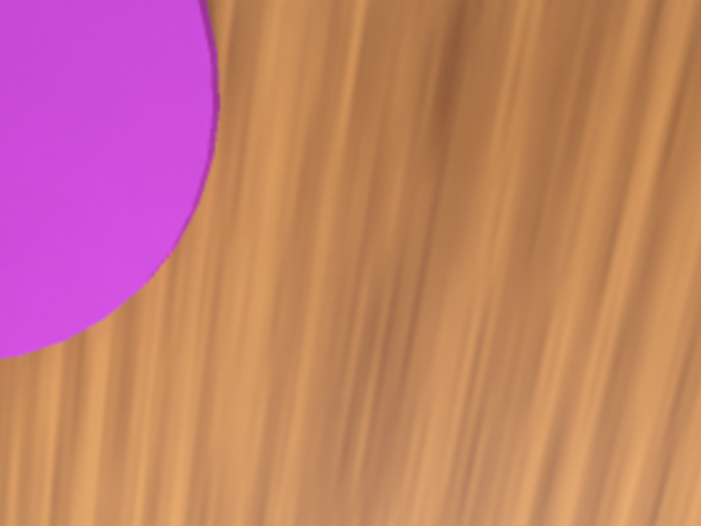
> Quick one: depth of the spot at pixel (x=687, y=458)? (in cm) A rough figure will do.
I'd estimate 18 centimetres.
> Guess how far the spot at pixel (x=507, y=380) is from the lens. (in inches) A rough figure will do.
Depth: 7 inches.
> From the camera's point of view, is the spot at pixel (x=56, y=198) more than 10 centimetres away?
Yep
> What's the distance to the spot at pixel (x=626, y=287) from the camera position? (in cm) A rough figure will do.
It's 18 centimetres away.
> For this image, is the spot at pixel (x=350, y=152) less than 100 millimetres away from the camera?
Nope
